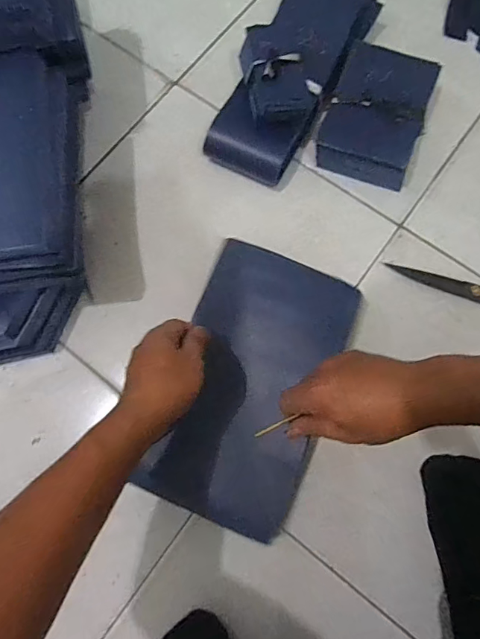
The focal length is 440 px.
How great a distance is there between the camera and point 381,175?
0.601 m

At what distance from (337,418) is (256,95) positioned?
1.378 ft

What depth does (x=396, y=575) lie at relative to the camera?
52.1 cm

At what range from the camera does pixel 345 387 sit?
0.369 meters

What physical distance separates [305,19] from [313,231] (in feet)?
1.022

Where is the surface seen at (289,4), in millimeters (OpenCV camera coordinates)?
(72, -460, 606)

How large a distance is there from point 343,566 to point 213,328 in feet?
0.998

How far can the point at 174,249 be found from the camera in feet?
1.961

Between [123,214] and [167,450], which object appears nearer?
[167,450]

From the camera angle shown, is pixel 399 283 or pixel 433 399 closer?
pixel 433 399

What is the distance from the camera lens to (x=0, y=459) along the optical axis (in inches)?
21.84

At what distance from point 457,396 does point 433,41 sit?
0.585 metres

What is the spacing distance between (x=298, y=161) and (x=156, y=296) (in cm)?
27.6

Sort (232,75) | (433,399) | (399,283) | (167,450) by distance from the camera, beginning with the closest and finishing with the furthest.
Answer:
(433,399) → (167,450) → (399,283) → (232,75)

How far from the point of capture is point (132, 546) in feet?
1.737

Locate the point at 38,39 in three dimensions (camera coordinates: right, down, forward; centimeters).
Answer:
(-22.0, -30.7, 45.5)

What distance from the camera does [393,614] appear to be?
511 millimetres

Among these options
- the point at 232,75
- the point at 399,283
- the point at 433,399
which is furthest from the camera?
the point at 232,75

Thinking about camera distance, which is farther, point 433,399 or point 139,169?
point 139,169

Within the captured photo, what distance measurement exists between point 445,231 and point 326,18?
0.352 m

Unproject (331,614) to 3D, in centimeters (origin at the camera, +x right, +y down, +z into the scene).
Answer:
(9.9, 31.5, 50.9)

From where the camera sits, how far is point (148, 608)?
511 mm

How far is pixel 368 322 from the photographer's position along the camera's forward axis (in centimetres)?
56.8
